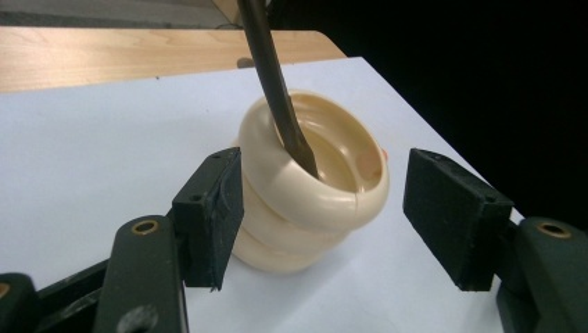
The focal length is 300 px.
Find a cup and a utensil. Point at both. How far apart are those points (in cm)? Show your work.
Cup: at (312, 208), depth ≈ 15.7 cm
Utensil: at (273, 77), depth ≈ 11.6 cm
Offset in the image plane ≈ 5.9 cm
Depth offset = 15.7 - 11.6 = 4.1 cm
Total distance = sqrt(offset in the image plane^2 + depth offset^2) = sqrt(5.9^2 + 4.1^2) = 7.2 cm
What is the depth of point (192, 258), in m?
0.07
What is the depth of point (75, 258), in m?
0.17
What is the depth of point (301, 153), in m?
0.16
